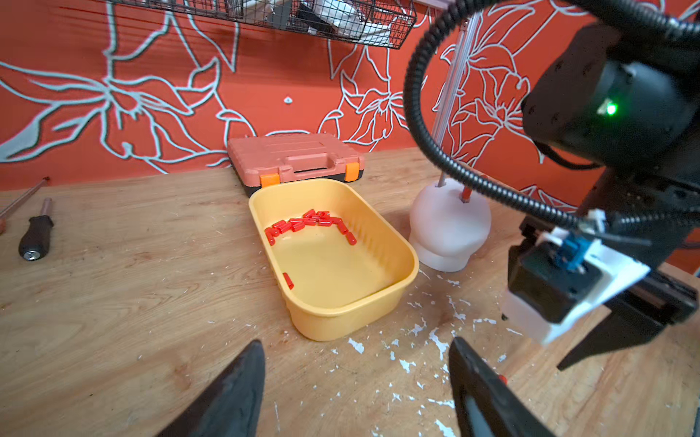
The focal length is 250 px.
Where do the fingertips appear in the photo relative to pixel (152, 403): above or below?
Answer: above
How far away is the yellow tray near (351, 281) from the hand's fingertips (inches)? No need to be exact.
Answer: 10
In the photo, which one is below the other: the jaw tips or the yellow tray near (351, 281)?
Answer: the jaw tips
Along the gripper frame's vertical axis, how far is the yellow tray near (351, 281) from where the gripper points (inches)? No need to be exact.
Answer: 6 down
